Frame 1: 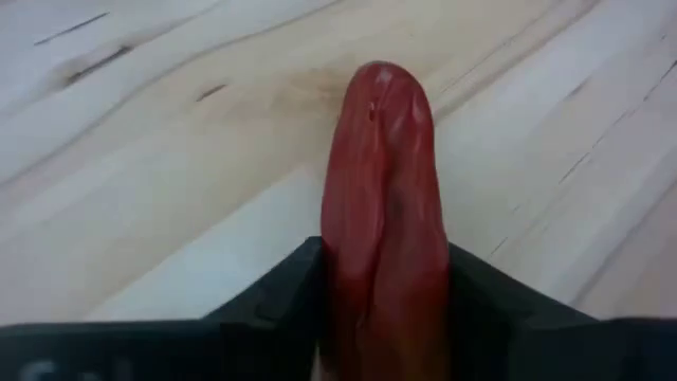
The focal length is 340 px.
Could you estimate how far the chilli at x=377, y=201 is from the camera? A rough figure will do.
Its depth is about 3 inches.

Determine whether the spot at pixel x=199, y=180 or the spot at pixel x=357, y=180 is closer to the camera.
That would be the spot at pixel x=357, y=180.

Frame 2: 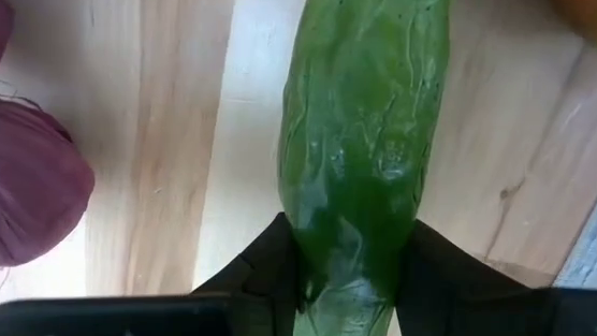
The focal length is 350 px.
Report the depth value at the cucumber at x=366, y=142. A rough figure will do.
Looks like 3 inches.

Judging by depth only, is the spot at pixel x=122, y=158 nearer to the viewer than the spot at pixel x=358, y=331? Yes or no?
no

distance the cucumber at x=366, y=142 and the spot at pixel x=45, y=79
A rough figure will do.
4 inches or so.

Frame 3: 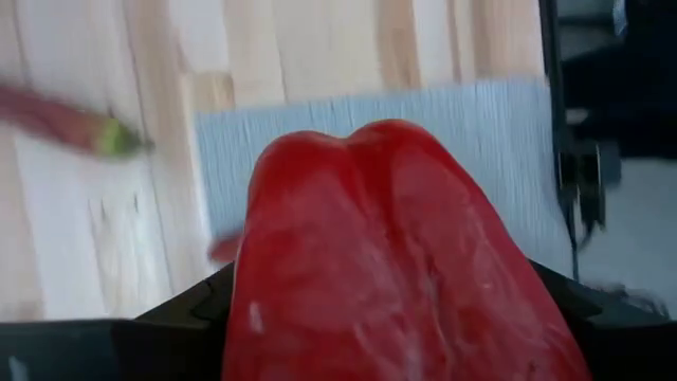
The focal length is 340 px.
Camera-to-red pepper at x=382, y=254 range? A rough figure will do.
3 inches, roughly.

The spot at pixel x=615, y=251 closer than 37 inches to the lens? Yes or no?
yes

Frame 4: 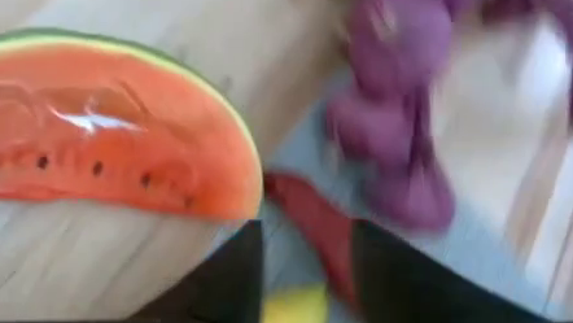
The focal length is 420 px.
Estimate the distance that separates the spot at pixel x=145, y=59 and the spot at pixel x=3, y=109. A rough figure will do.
Approximately 2 inches.

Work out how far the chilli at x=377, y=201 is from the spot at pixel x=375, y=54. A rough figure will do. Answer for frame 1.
Estimated: 3 inches.

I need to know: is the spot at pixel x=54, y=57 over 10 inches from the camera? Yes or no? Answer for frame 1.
no

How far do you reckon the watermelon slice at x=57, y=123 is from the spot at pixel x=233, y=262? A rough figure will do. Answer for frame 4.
Around 4 inches.

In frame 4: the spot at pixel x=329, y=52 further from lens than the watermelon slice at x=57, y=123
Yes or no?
yes

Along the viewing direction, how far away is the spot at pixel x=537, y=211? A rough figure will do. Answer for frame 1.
It's about 5 inches away.

